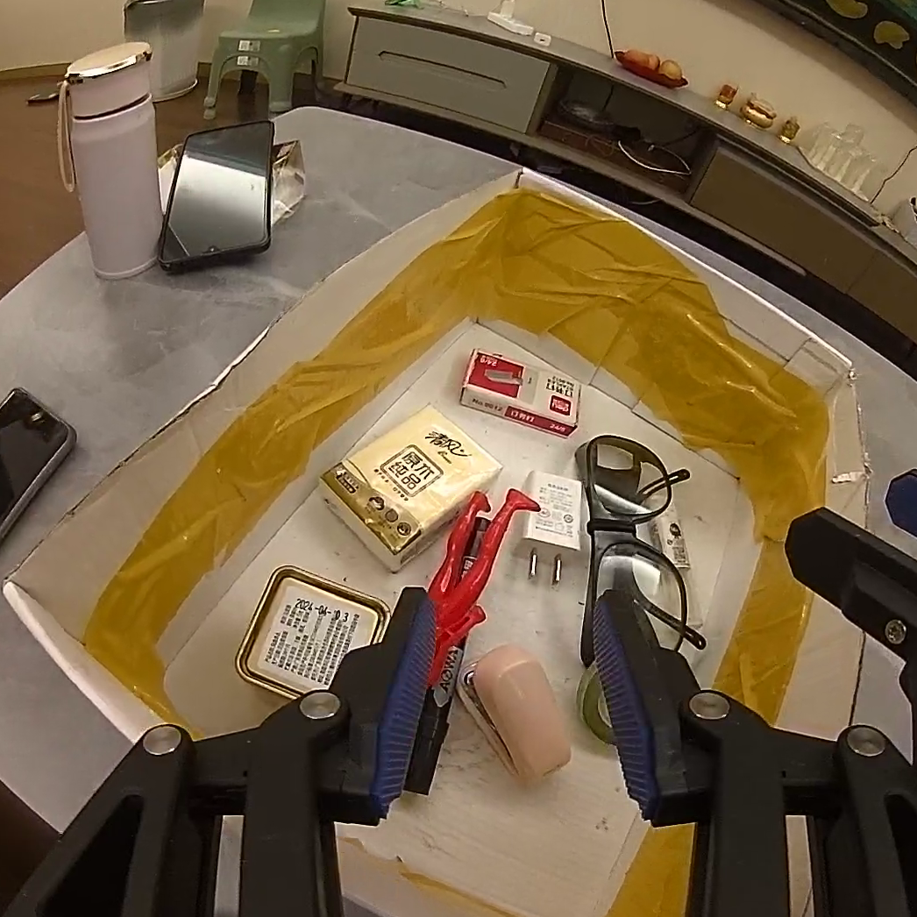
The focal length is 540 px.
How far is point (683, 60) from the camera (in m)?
1.283
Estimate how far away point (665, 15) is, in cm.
117.6
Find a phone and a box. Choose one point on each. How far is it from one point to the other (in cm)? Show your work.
Phone: pixel (217, 204), depth ≈ 32.9 cm
Box: pixel (539, 398), depth ≈ 31.3 cm
Offset in the image plane ≈ 28.6 cm
Depth offset = 32.9 - 31.3 = 1.6 cm
Total distance = √(offset in the image plane² + depth offset²) = √(28.6² + 1.6²) = 28.6 cm
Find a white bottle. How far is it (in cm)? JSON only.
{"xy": [106, 133], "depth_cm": 21.2}
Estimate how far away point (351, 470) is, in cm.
24.0
